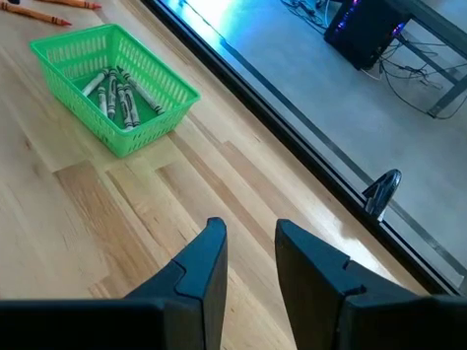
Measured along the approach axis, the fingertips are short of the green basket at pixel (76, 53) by 30 cm.
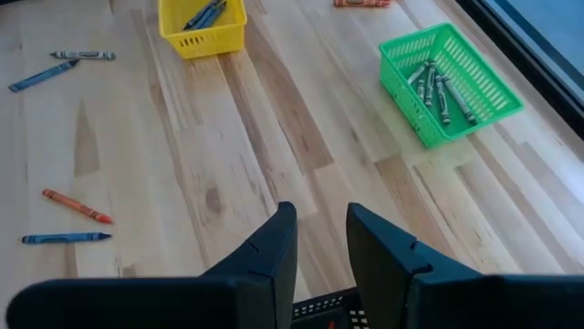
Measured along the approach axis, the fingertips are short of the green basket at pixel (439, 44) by 35 cm.
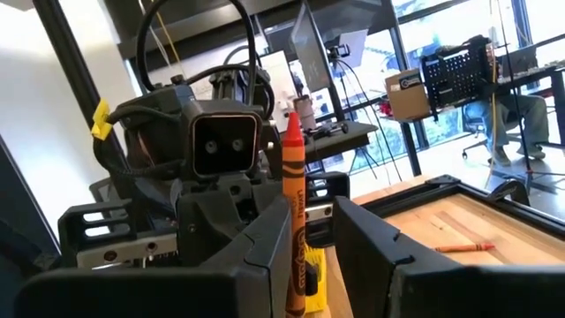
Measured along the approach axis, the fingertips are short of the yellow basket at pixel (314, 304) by 24 cm.
